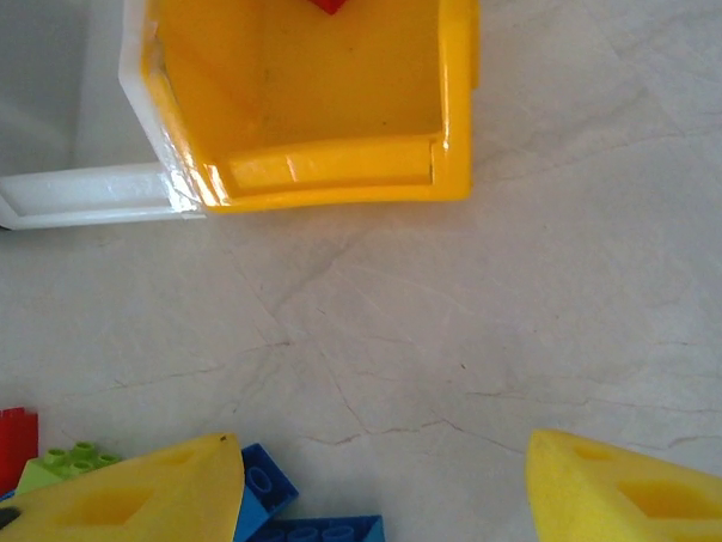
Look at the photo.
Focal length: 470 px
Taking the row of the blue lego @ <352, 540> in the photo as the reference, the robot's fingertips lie above it.
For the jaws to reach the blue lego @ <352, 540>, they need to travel 1.1 cm left, 10.5 cm down and 5.4 cm forward.
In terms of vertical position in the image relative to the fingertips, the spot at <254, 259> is further up.
